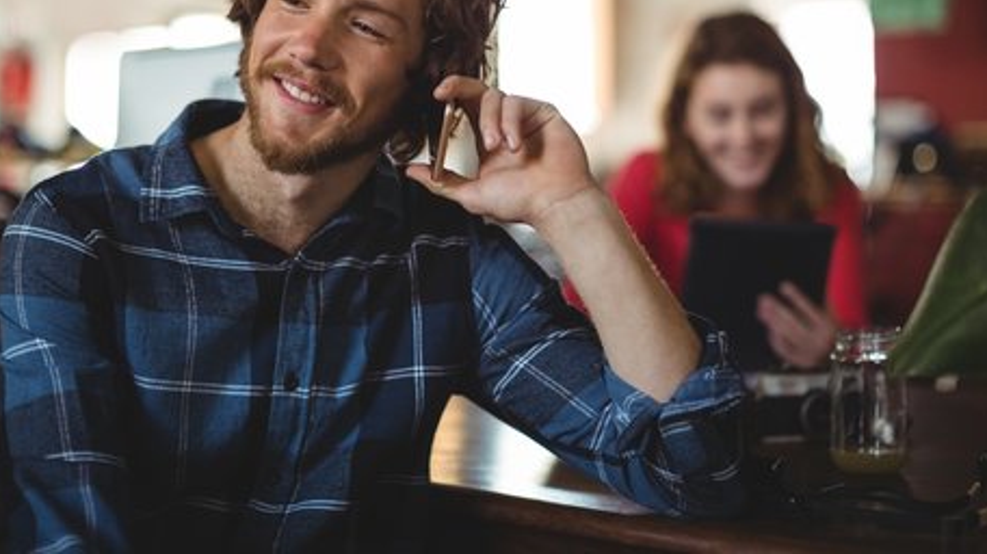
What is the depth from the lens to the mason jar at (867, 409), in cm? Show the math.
Edge pixels: (867, 330), (867, 473)
True size parallel to the image plane: about 15.9 cm
Apparent size = 473 - 330 = 143 px
Focal length: about 1450 px
Depth = focal length * true size / apparent size = 1450 * 15.9 / 143 = 161.2 cm
